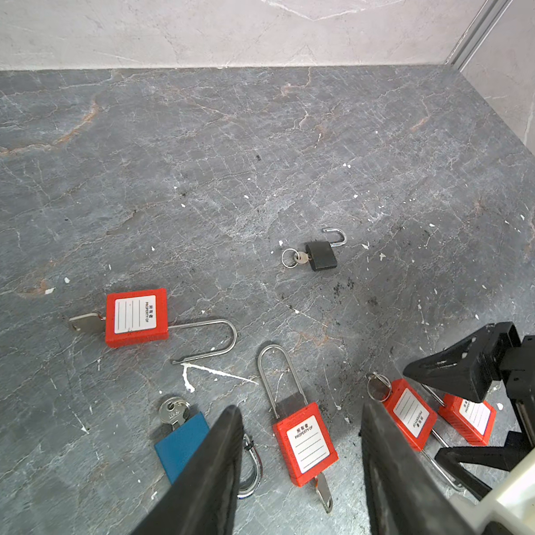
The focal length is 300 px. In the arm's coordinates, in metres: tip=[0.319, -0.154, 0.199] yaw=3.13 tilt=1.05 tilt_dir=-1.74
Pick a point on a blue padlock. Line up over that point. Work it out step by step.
Blue padlock: pixel (181, 445)
Spot straight below the gripper: (239, 447)
Gap right in the image ~ -0.045 m
Gap up in the image ~ 0.001 m
Image right, in the arm's axes = (cos(yaw), sin(yaw)) = (cos(3.13), sin(3.13)) = (-1.000, 0.012)
Image up, in the arm's axes = (-sin(yaw), cos(yaw)) = (-0.012, -1.000)
Move = gap right * image right + gap up * image up = -0.045 * (-1.000, 0.012) + 0.001 * (-0.012, -1.000) = (0.045, -0.002) m
Goal = tip + move = (0.319, -0.154) + (0.045, -0.002) = (0.364, -0.156) m
Distance to move = sqrt(0.045**2 + (-0.002)**2) = 0.045 m
Lined up before moving (within 0.02 m)? 0.045 >= 0.02, so no
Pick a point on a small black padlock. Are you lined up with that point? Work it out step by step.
Small black padlock: pixel (320, 254)
Spot straight below the gripper: (239, 447)
Gap right in the image ~ 0.072 m
Gap up in the image ~ 0.176 m
Image right, in the arm's axes = (cos(yaw), sin(yaw)) = (cos(3.13), sin(3.13)) = (-1.000, 0.012)
Image up, in the arm's axes = (-sin(yaw), cos(yaw)) = (-0.012, -1.000)
Move = gap right * image right + gap up * image up = 0.072 * (-1.000, 0.012) + 0.176 * (-0.012, -1.000) = (-0.074, -0.175) m
Goal = tip + move = (0.319, -0.154) + (-0.074, -0.175) = (0.245, -0.329) m
Distance to move = sqrt((-0.074)**2 + (-0.175)**2) = 0.190 m
Lined up (within 0.02 m)? 0.190 >= 0.02, so no
